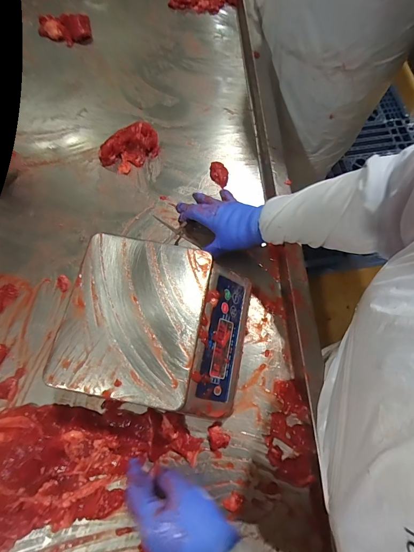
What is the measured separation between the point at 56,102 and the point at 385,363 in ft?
2.875

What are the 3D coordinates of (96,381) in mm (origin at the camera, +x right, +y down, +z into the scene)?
(-142, 135, 392)

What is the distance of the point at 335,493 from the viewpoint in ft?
0.780

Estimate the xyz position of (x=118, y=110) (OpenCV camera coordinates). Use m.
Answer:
(-0.209, -0.391, 0.720)

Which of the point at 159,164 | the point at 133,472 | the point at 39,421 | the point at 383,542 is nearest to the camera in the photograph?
the point at 383,542

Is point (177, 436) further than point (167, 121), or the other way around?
point (167, 121)

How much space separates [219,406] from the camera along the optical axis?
0.443 meters

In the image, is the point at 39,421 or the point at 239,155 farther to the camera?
the point at 239,155

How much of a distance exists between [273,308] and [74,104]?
2.208 feet

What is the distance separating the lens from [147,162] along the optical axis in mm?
654

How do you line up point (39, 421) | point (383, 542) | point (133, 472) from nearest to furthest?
point (383, 542), point (133, 472), point (39, 421)

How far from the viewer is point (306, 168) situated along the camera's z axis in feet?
3.043

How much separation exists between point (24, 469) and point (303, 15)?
3.123ft

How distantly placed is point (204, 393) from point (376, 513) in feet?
0.892

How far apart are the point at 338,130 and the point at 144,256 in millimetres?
681

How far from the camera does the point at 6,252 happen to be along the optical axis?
590mm

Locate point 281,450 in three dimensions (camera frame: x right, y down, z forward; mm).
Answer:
(115, 268, 468)

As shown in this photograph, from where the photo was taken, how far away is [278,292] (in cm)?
55.8

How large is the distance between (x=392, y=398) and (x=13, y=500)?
1.670ft

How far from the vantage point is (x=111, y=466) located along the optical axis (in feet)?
1.518

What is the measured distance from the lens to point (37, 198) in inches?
25.06

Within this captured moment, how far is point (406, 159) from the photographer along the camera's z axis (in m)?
0.323
